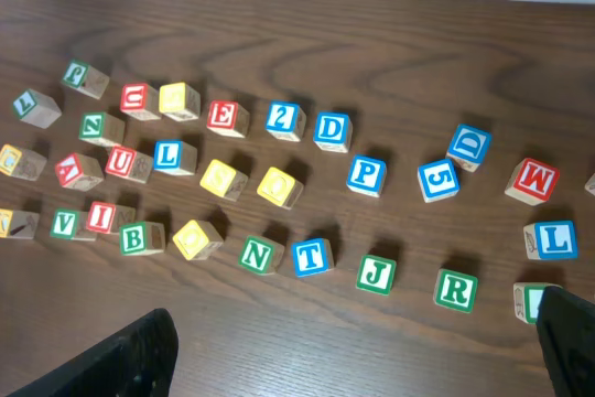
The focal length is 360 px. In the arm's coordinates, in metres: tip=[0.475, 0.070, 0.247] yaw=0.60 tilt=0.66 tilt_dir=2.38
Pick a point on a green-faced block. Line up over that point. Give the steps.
Green-faced block: pixel (376, 271)
Spot straight below the gripper: (386, 291)
Offset right in the picture ≈ -0.009 m
Offset up in the picture ≈ 0.017 m
Picture right, in the arm's axes = (cos(yaw), sin(yaw)) = (cos(0.60), sin(0.60)) = (0.825, 0.565)
Picture up, in the arm's axes = (-sin(yaw), cos(yaw)) = (-0.565, 0.825)
Move = offset right * picture right + offset up * picture up = -0.009 * (0.825, 0.565) + 0.017 * (-0.565, 0.825) = (-0.017, 0.009) m
New position = tip + move = (0.475, 0.070) + (-0.017, 0.009) = (0.458, 0.079) m
Distance to move = sqrt((-0.017)^2 + 0.009^2) = 0.019 m
Lined up to begin with (within 0.02 m)? 0.019 < 0.02, so yes
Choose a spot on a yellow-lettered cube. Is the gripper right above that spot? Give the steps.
Yellow-lettered cube: pixel (280, 188)
Spot straight below the gripper: (386, 291)
Offset right in the picture ≈ -0.099 m
Offset up in the picture ≈ 0.094 m
Picture right, in the arm's axes = (cos(yaw), sin(yaw)) = (cos(0.60), sin(0.60)) = (0.825, 0.565)
Picture up, in the arm's axes = (-sin(yaw), cos(yaw)) = (-0.565, 0.825)
Move = offset right * picture right + offset up * picture up = -0.099 * (0.825, 0.565) + 0.094 * (-0.565, 0.825) = (-0.135, 0.022) m
New position = tip + move = (0.475, 0.070) + (-0.135, 0.022) = (0.340, 0.092) m
Distance to move = sqrt((-0.135)^2 + 0.022^2) = 0.137 m
Lined up (within 0.02 m)? 0.137 >= 0.02, so no
